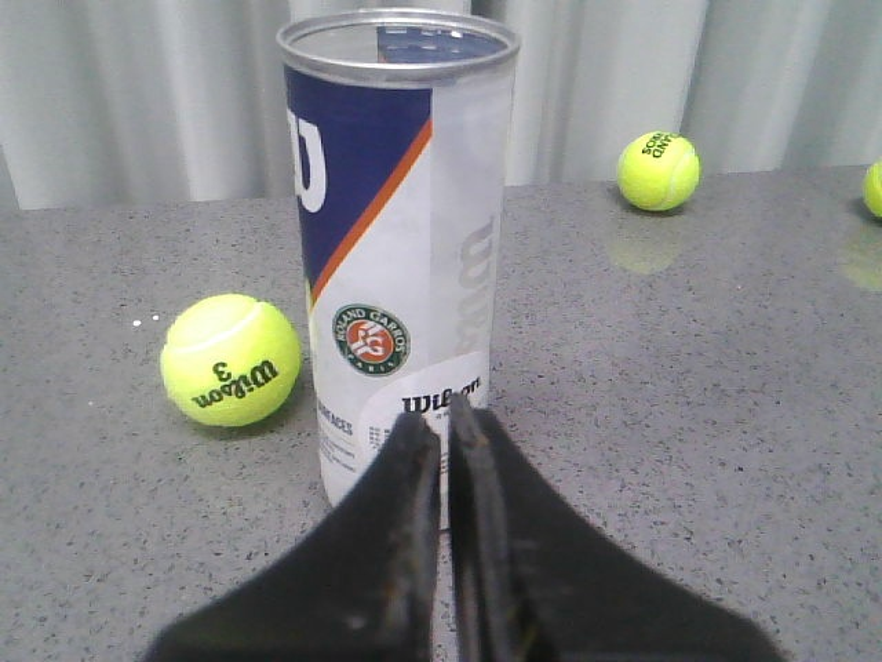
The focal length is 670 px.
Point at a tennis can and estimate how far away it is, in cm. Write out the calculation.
Pixel: (397, 257)
Endpoints: (303, 261), (500, 241)
Size in pixels = √((500 − 303)² + (261 − 241)²) = 198 px
Real size ≈ 6.8 cm
Depth = focal length × real size / size in pixels = 670 × 6.8 / 198 = 23.0 cm
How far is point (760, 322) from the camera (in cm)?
45.6
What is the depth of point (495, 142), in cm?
20.6
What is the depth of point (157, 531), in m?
0.30
